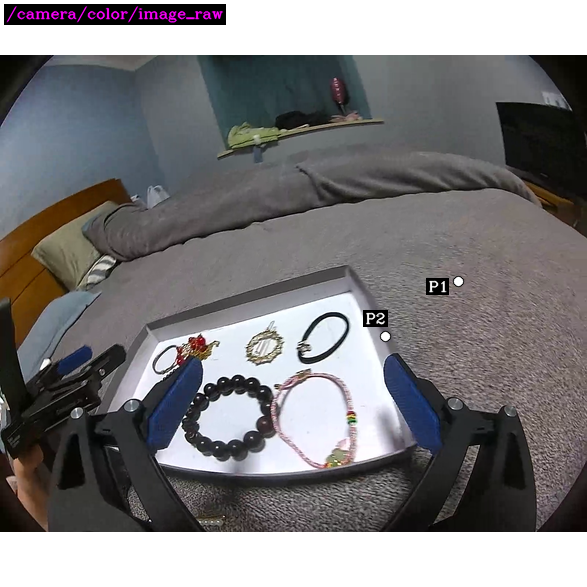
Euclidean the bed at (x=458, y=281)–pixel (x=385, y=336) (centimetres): 14
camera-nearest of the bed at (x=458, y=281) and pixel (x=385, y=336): pixel (x=385, y=336)
